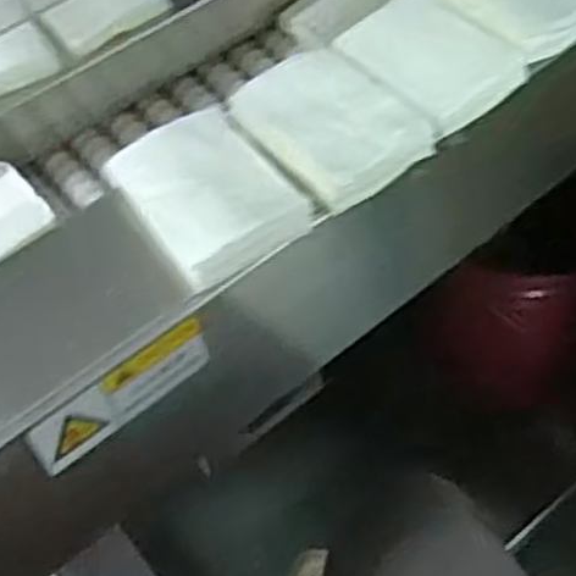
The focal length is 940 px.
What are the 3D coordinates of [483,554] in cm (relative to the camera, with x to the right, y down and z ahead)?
(13.5, 18.4, 64.4)

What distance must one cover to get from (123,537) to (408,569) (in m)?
0.624

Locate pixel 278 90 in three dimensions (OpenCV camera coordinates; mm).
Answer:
(-5, -117, 557)

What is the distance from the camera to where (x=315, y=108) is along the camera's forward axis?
21.54 inches

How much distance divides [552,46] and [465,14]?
5.6 cm

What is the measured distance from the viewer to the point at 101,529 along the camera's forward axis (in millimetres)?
1182

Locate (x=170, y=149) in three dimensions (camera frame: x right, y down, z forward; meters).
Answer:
(-0.064, -0.076, 0.514)

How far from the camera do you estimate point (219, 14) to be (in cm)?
72.4

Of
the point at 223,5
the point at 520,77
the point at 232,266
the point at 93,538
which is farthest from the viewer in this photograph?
the point at 93,538

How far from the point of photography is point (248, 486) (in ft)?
4.048

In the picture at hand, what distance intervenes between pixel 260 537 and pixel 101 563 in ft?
0.668

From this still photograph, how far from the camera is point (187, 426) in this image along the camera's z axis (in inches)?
47.85

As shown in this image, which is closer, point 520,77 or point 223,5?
point 520,77

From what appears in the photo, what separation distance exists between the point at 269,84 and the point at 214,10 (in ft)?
0.636

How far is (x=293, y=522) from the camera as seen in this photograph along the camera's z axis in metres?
1.234

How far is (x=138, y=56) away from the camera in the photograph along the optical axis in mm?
707

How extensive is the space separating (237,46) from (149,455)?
651mm

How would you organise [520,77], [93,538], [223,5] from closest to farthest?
1. [520,77]
2. [223,5]
3. [93,538]

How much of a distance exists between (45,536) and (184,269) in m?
0.767

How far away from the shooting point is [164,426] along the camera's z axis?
120.8 centimetres

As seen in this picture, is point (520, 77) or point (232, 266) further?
point (520, 77)

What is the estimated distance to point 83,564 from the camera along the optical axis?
46.01 inches

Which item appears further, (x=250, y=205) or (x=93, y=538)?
(x=93, y=538)
